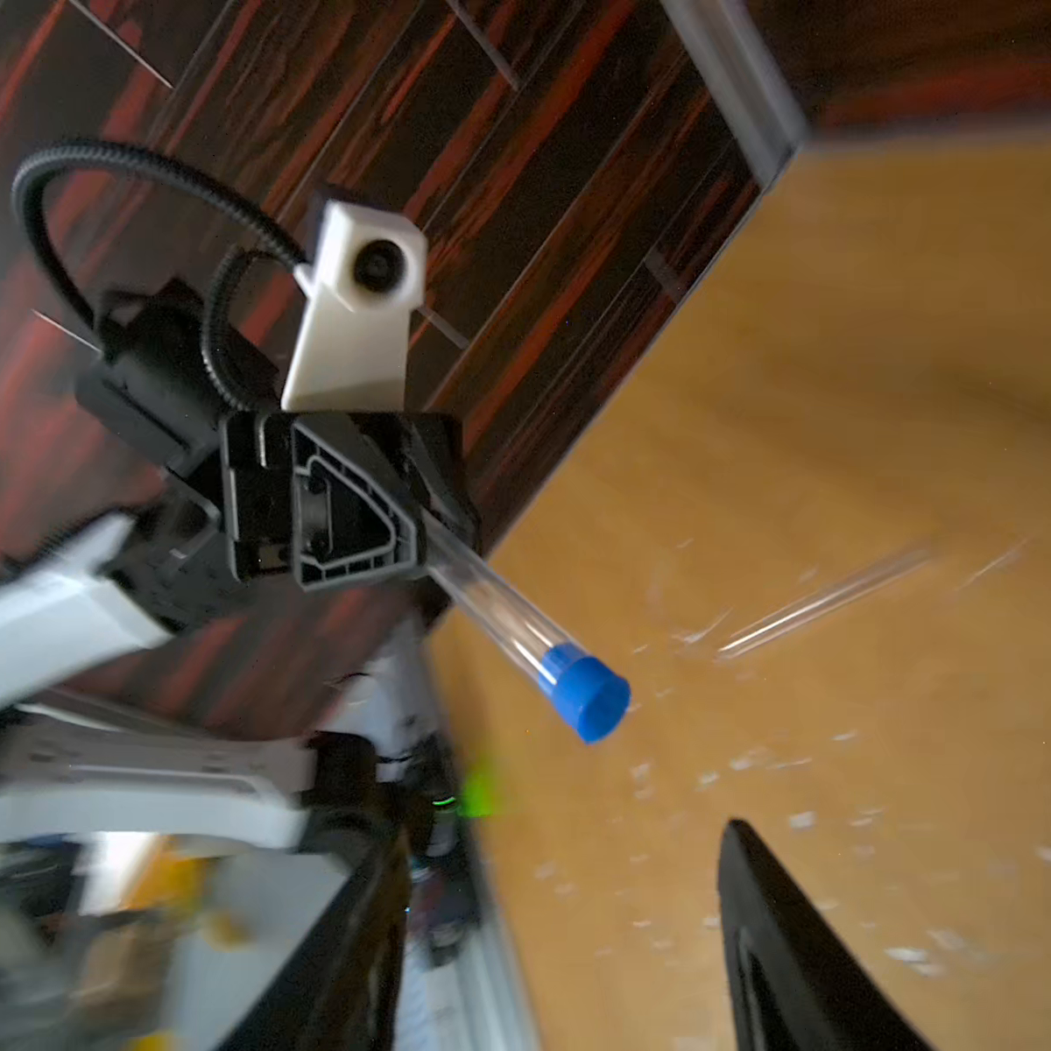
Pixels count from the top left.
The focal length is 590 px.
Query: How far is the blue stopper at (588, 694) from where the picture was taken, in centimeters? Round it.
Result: Seen from the camera, the blue stopper at (588, 694) lies at a depth of 14 cm.
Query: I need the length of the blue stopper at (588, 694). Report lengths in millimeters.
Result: The estimated length of the blue stopper at (588, 694) is 23 mm.
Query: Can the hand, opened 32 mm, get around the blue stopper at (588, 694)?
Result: yes
